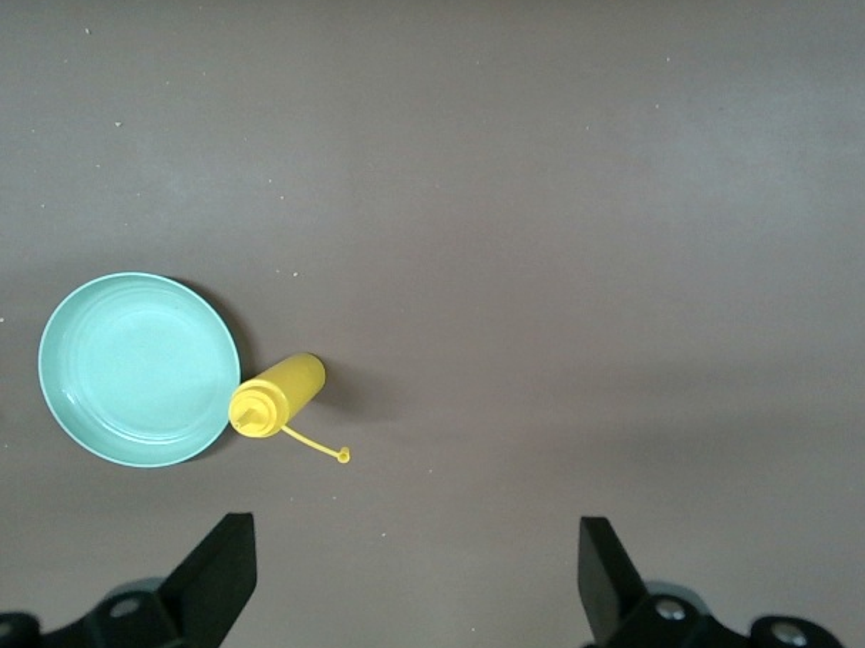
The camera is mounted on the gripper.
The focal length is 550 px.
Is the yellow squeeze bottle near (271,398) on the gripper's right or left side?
The answer is left.

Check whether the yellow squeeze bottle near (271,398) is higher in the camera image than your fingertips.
Yes.

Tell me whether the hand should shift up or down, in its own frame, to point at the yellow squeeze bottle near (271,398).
Go down.

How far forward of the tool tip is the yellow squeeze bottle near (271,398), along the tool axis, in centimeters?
26.3 centimeters forward.

